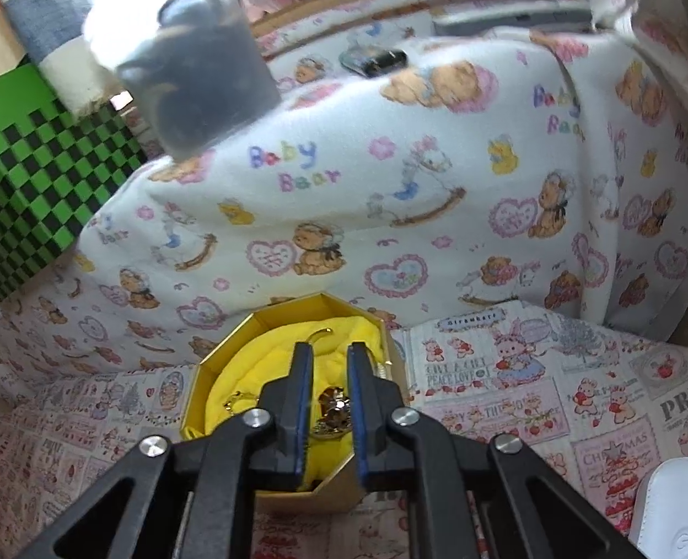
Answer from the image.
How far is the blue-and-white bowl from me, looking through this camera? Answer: I don't see any blue-and-white bowl in this image.
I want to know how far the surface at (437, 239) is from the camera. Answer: 16.9 cm
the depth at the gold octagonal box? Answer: 20.2 cm
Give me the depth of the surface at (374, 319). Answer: 16.8 cm
